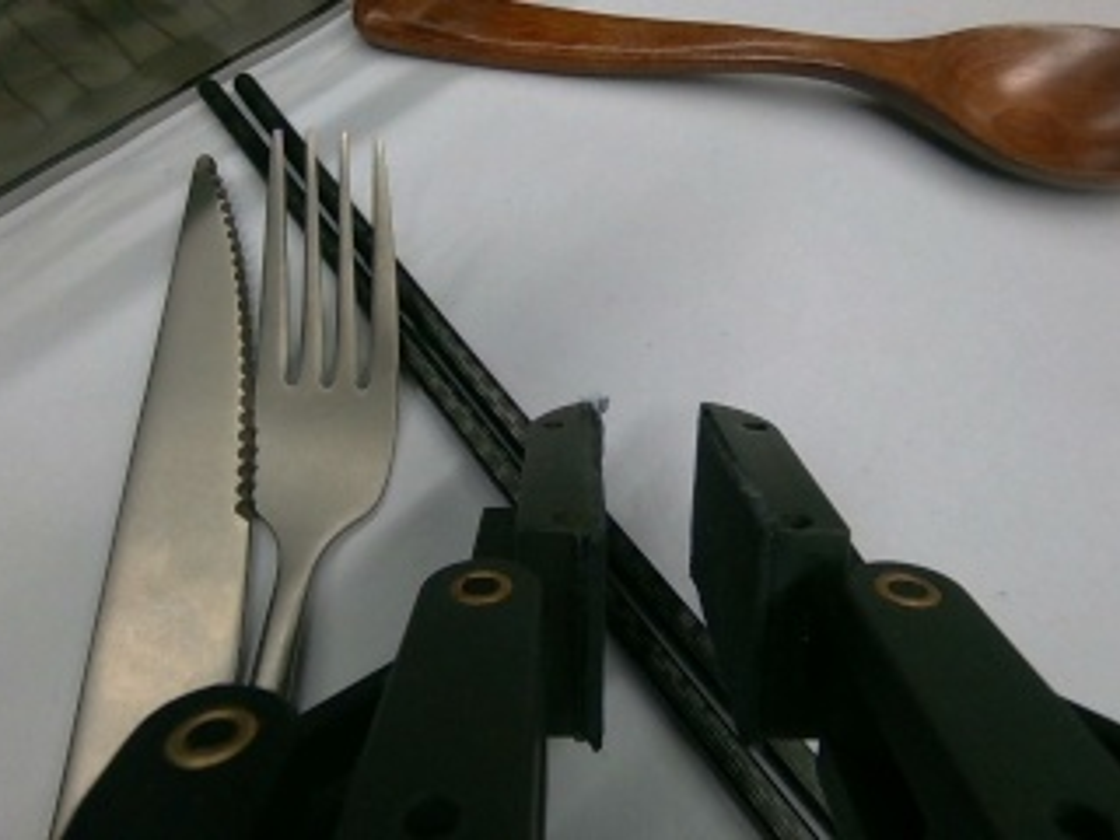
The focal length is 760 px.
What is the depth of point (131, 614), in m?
0.114
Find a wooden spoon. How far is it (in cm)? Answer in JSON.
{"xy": [1090, 106], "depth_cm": 16.0}
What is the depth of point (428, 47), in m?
0.164
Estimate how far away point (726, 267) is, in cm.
15.1
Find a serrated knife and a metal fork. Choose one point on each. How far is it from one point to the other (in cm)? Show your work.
Serrated knife: pixel (166, 638), depth ≈ 11.3 cm
Metal fork: pixel (327, 411), depth ≈ 13.1 cm
Difference in the image plane ≈ 3.9 cm
Depth difference = 13.1 − 11.3 = 1.8 cm
Total distance = √(difference in the image plane² + depth difference²) = √(3.9² + 1.8²) = 4.3 cm
